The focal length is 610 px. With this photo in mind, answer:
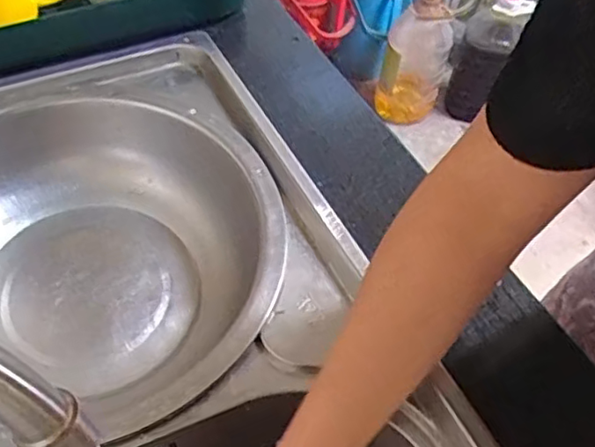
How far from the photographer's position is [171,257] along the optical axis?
567 millimetres

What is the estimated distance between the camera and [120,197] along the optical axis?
0.602 m

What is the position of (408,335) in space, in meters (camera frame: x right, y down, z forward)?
(0.064, 0.066, 0.365)

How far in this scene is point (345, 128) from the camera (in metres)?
0.564

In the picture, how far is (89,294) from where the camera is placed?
0.539 metres

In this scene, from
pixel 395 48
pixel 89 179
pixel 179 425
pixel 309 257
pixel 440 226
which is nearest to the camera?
pixel 440 226

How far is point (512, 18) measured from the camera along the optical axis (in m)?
1.514

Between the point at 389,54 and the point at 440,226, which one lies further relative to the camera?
the point at 389,54

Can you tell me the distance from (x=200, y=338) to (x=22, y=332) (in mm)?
153

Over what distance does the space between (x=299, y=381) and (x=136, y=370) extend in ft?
0.511

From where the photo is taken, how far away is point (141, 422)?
384 mm

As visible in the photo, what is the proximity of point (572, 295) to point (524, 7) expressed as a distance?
3.627 ft

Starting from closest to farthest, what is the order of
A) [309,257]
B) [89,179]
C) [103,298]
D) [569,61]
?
[569,61]
[309,257]
[103,298]
[89,179]

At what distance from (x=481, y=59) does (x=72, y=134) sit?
1186 mm

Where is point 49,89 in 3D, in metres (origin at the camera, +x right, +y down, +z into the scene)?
(-0.236, -0.126, 0.567)

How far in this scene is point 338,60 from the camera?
5.342ft

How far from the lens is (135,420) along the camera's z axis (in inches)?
15.08

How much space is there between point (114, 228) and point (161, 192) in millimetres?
57

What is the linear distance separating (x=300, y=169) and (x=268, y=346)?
158mm

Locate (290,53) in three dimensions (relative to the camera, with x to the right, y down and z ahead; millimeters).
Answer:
(-9, -176, 644)

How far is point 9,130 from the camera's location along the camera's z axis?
0.551 meters

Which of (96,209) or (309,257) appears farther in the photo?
(96,209)

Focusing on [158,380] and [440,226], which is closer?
[440,226]
